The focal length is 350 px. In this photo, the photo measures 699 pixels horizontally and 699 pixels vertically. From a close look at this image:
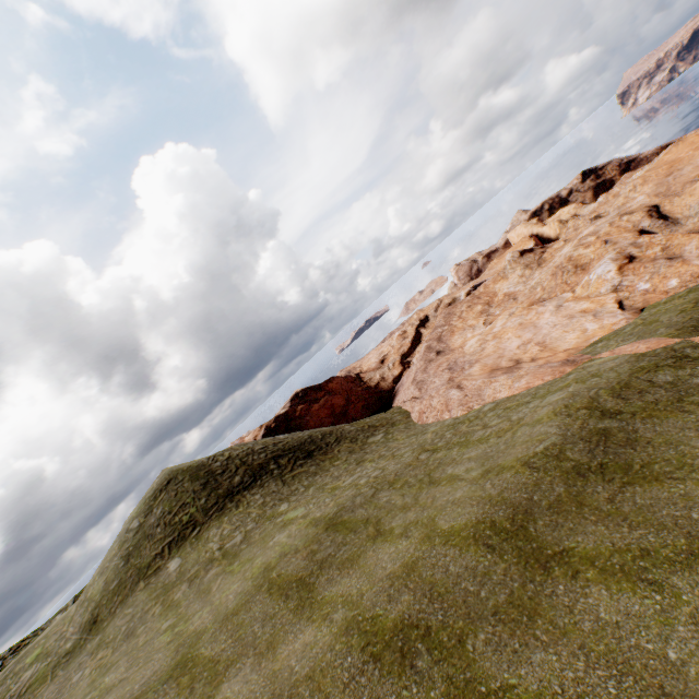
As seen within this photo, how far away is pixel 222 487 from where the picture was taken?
25719mm

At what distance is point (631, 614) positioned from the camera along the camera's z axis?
5707mm

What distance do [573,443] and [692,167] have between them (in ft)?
117

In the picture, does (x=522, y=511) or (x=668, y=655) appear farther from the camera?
(x=522, y=511)

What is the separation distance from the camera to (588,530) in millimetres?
7688

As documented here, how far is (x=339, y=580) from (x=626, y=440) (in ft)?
30.5

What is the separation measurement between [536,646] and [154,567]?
2327cm

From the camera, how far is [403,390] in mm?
43750

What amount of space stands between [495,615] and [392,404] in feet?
124

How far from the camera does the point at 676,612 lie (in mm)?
5426

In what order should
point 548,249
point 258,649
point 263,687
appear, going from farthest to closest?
point 548,249, point 258,649, point 263,687

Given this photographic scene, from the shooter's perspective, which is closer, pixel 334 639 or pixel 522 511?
pixel 334 639

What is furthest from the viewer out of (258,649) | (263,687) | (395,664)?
(258,649)

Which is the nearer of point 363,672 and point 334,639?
point 363,672

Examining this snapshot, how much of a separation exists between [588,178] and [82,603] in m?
101

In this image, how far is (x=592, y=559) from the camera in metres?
6.98

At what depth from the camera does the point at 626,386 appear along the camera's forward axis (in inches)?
486

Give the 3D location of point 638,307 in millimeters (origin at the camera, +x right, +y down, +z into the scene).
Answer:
(16906, -2461, 20453)

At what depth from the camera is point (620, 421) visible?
10.7m

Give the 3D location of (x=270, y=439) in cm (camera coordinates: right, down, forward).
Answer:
(-739, 841, 3262)

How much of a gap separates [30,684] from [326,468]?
19112 mm

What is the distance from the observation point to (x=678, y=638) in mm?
5098

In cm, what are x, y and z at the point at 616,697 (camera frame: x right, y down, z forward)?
(367, 478, 480)
